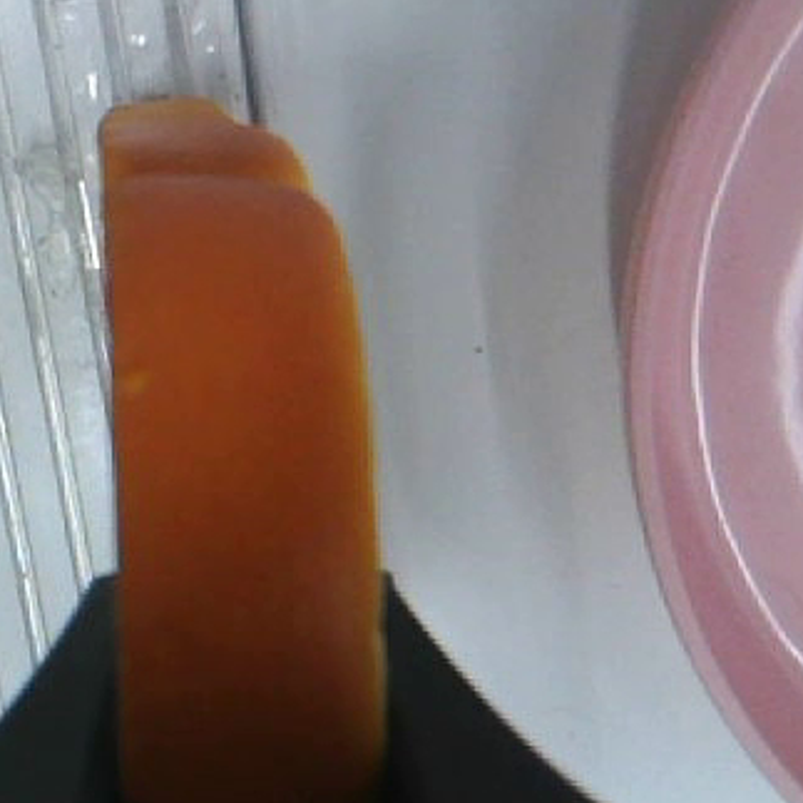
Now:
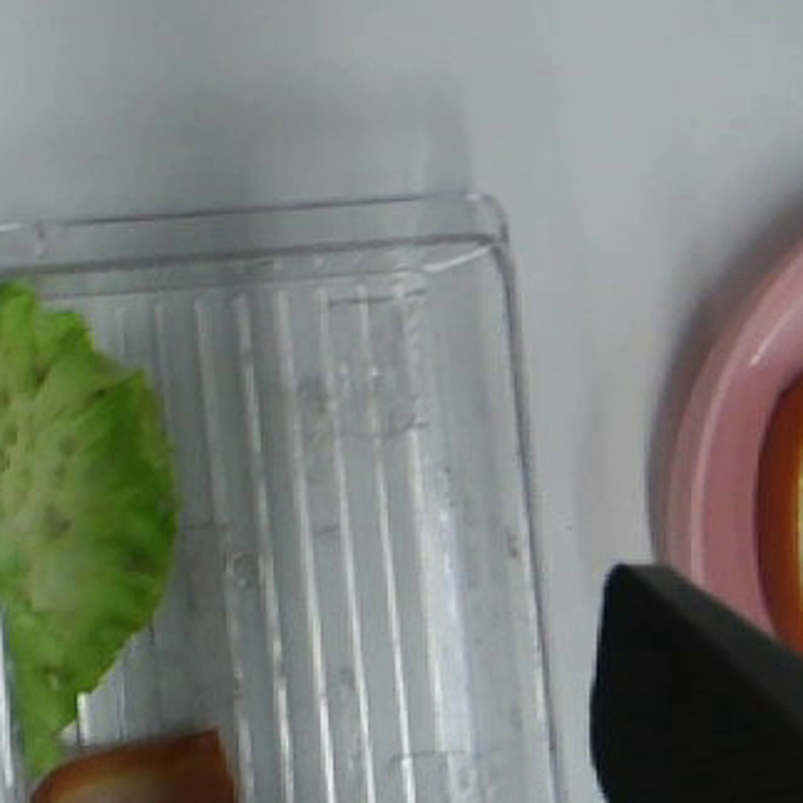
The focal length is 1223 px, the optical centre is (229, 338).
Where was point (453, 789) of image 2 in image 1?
hidden
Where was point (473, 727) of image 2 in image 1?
hidden
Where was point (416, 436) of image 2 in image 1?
hidden
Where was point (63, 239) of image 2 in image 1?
out of view
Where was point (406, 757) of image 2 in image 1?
hidden
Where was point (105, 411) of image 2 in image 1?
out of view
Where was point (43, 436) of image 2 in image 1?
out of view
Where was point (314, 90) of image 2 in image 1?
out of view
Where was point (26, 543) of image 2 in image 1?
out of view
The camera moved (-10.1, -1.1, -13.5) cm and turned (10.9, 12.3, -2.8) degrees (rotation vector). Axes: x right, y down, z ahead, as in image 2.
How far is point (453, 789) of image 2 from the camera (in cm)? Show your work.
Match in image 1: hidden, so can't triangulate
Estimated depth ~ 34.6 cm
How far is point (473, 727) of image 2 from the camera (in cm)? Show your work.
Match in image 1: hidden, so can't triangulate
Estimated depth ~ 34.6 cm
